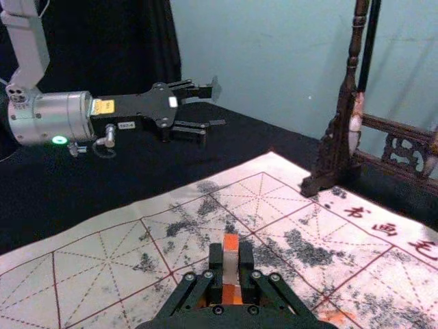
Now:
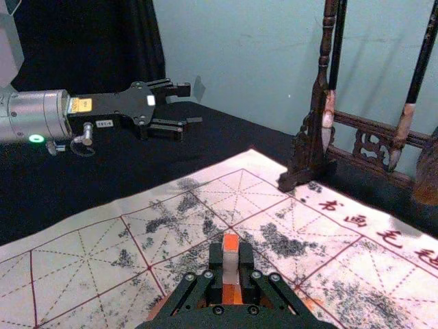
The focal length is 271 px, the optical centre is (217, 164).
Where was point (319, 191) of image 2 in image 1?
[343, 197]
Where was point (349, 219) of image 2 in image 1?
[377, 227]
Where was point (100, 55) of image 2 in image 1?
[118, 56]
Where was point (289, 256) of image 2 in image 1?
[316, 265]
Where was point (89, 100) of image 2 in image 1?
[112, 101]
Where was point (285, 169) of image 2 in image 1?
[308, 173]
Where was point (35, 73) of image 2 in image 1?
[54, 74]
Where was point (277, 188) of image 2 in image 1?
[299, 192]
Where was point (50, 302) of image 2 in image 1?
[73, 306]
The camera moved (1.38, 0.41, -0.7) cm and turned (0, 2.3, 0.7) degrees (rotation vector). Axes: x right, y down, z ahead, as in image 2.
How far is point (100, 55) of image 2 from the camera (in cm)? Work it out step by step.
Match in image 1: (118, 56)
Lens distortion: small
Without the rotation = (118, 56) rotated by (0, -2.3, -0.7) degrees = (104, 56)
Shift in x = 104 - 100 = 4 px, too small to triangulate
Estimated depth: about 81.6 cm
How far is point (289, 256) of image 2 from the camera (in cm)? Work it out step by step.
Match in image 1: (316, 265)
Lens distortion: small
Without the rotation = (316, 265) rotated by (0, -2.3, -0.7) degrees = (305, 262)
Shift in x = 305 - 289 = 16 px
Pixels from centre = 305 - 217 = 88 px
Depth = (focal length * move right - pixels from centre * move ahead) / shift = (271 * 1.38 - 88 * (-0.7)) / 16 = (373.98 - (-61.6)) / 16 = 435.58 / 16 = 27.2 cm
